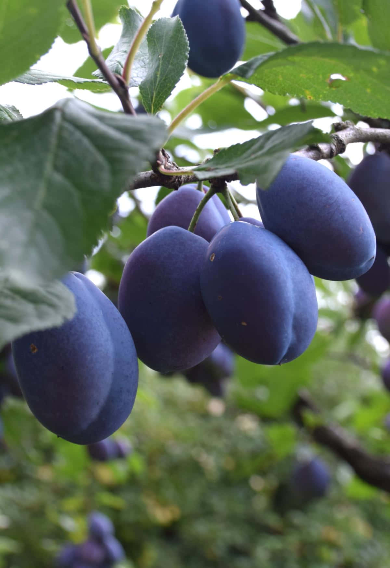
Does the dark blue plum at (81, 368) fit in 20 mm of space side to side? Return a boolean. False
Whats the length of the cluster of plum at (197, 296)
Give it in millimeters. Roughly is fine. About 109 mm
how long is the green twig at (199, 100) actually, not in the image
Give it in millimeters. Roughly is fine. About 26 mm
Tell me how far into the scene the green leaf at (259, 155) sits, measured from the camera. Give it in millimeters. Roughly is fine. About 211 mm
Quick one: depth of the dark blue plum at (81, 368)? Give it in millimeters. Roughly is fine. About 216 mm
